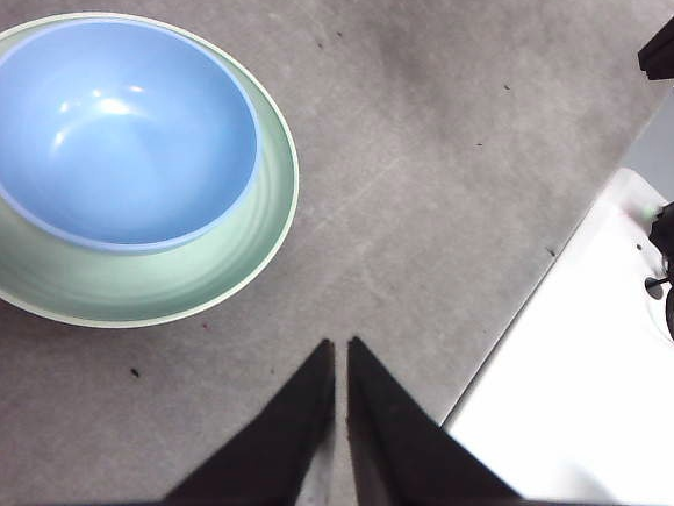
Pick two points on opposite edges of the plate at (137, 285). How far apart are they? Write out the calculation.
Real size ≈ 15.9 cm
Edges: (130, 15), (130, 327)
Size in pixels = 327 − 15 = 312 px
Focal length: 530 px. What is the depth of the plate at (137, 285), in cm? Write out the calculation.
Distance from the camera = focal length × real size ÷ size in pixels = 530 × 15.9 ÷ 312 = 27.0 cm
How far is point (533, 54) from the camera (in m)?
0.527
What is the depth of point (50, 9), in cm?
34.7
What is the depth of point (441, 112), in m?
0.447
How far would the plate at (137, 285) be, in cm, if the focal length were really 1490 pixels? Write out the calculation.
Distance from the camera = focal length × real size ÷ size in pixels = 1490 × 15.9 ÷ 312 = 75.9 cm
